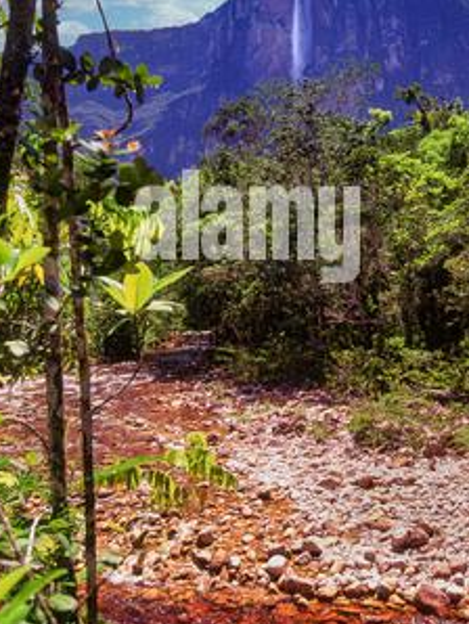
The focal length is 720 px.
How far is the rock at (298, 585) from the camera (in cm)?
555.1
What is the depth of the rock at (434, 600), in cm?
530.9
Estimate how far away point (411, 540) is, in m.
6.035
